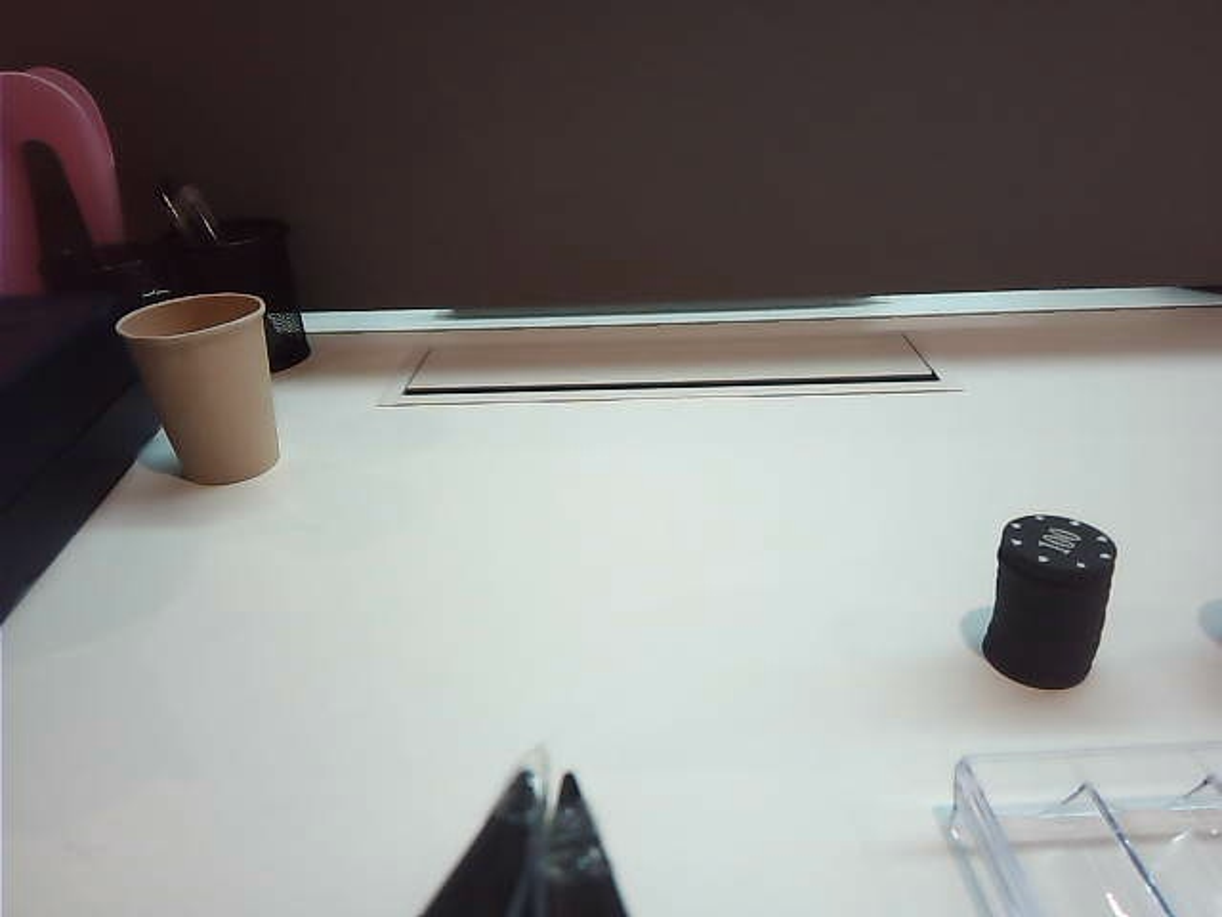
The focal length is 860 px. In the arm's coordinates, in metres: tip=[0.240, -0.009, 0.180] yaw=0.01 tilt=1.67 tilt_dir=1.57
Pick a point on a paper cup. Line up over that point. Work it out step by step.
Paper cup: pixel (203, 383)
Where the gripper would land: below the image
Offset right in the image ≈ -0.225 m
Offset up in the image ≈ 0.367 m
Image right, in the arm's axes = (cos(yaw), sin(yaw)) = (cos(0.01), sin(0.01)) = (1.000, 0.010)
Image up, in the arm's axes = (-sin(yaw), cos(yaw)) = (-0.010, 1.000)
Move = offset right × image right + offset up × image up = -0.225 × (1.000, 0.010) + 0.367 × (-0.010, 1.000) = (-0.229, 0.365) m
New position = tip + move = (0.240, -0.009) + (-0.229, 0.365) = (0.011, 0.356) m
Distance to move = √((-0.229)² + 0.365²) = 0.431 m
Lined up already (within 0.02 m)? 0.431 ≥ 0.02, so no
